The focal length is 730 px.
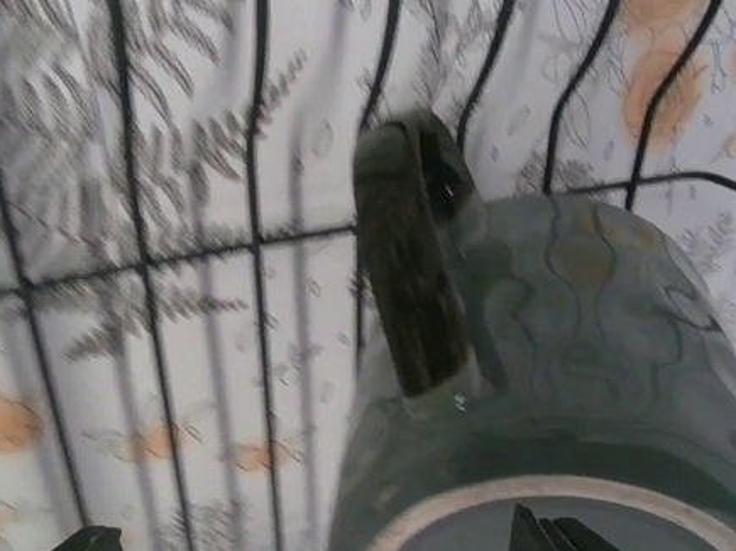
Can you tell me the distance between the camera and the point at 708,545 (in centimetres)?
12.2

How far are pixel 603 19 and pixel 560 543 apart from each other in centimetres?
16.6

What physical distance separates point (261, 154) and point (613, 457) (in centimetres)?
11.0

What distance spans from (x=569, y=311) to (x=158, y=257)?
0.335 feet

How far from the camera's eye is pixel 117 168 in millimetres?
170

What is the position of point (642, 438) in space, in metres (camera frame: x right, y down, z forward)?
(0.045, 0.027, 0.121)

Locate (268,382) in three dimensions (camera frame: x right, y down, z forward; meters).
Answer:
(-0.030, 0.033, 0.218)

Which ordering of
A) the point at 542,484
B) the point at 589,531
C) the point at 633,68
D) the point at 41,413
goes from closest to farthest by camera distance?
the point at 589,531
the point at 542,484
the point at 41,413
the point at 633,68

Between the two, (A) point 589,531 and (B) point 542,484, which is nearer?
(A) point 589,531

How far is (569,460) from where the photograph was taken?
0.12 metres

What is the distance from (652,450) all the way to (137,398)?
0.14 meters

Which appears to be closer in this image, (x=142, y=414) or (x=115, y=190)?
(x=115, y=190)

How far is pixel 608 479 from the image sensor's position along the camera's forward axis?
0.12 metres

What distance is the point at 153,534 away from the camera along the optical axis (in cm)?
22.6

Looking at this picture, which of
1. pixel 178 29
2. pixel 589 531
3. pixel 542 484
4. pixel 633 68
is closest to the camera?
pixel 589 531

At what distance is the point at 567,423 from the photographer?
0.402 ft

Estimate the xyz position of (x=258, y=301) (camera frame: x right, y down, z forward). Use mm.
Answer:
(-31, 8, 203)

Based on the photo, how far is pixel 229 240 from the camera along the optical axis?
0.19 metres

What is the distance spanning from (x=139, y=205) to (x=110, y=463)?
81 mm

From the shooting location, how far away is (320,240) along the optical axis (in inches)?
7.97

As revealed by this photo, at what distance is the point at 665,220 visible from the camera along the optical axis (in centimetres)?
25.7

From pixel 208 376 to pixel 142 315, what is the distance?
29 millimetres
